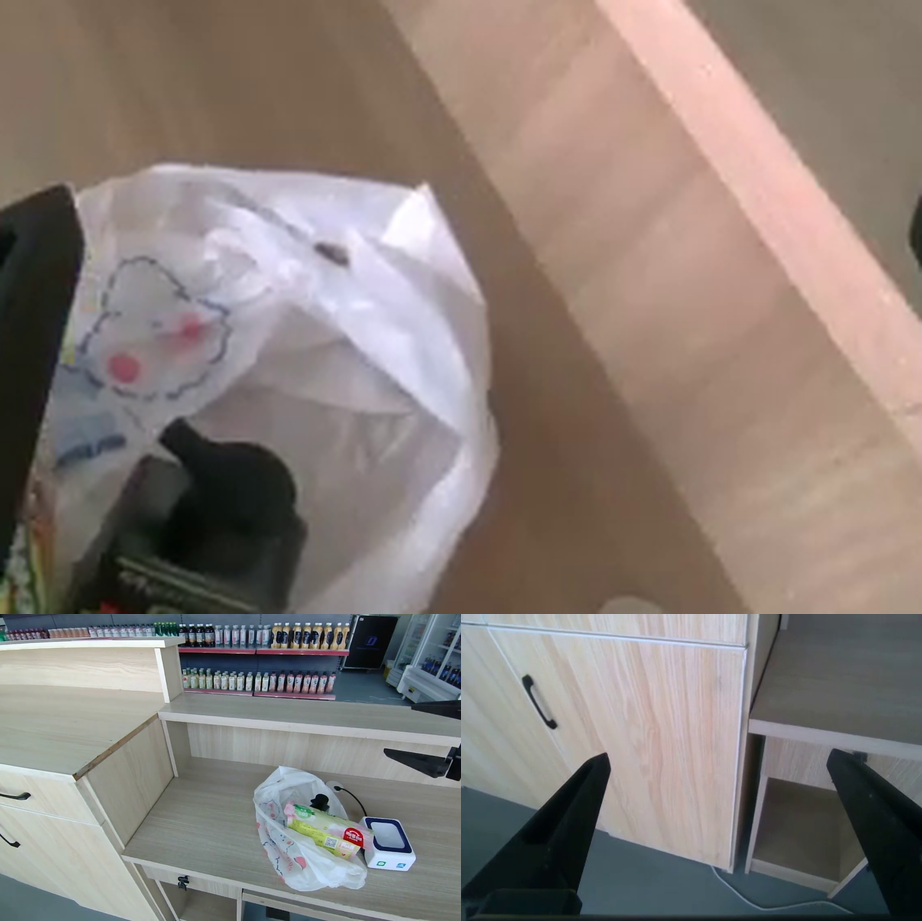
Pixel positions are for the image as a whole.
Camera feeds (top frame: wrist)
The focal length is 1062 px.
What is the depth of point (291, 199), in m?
0.454
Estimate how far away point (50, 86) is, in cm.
52.7
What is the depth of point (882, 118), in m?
0.304
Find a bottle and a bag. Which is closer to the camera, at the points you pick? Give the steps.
Bottle: at (186, 550), depth ≈ 32.2 cm
Bag: at (317, 338), depth ≈ 47.7 cm
Comparison: 32.2 < 47.7
Closer: bottle
